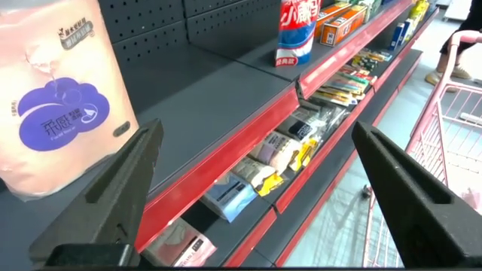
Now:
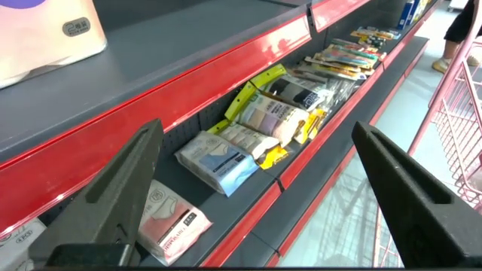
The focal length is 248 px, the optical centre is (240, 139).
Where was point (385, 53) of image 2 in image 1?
[375, 77]
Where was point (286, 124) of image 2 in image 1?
[282, 154]
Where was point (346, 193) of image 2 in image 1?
[339, 207]
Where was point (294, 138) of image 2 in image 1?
[289, 165]
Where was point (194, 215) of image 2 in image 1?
[201, 242]
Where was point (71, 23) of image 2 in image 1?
[118, 128]
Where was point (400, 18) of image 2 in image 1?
[391, 40]
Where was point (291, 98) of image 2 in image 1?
[287, 129]
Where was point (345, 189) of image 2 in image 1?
[338, 203]
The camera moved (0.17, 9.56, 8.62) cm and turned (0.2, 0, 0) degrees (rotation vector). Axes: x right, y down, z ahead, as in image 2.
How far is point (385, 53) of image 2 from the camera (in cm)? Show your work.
Same point in image 1: (375, 77)
Lens distortion: small
Corrected for the turn = (375, 77) rotated by (-0.2, 0, 0) degrees = (375, 78)
Shift in y = 78 − 53 = 25 px
Pixels from centre = 78 − 139 = -61 px
Depth = (focal length × move down − pixels from centre × move ahead) / shift = (248 × 9.56 − (-61) × 8.62) / 25 = (2370.88 − (-525.82)) / 25 = 2896.7 / 25 = 115.9 cm
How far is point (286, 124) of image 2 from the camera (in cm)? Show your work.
Same point in image 1: (282, 154)
Lens distortion: small
Corrected for the turn = (282, 154) rotated by (-0.2, 0, 0) degrees = (282, 155)
Shift in y = 155 − 124 = 31 px
Pixels from centre = 155 − 139 = 16 px
Depth = (focal length × move down − pixels from centre × move ahead) / shift = (248 × 9.56 − 16 × 8.62) / 31 = (2370.88 − 137.92) / 31 = 2232.96 / 31 = 72.0 cm
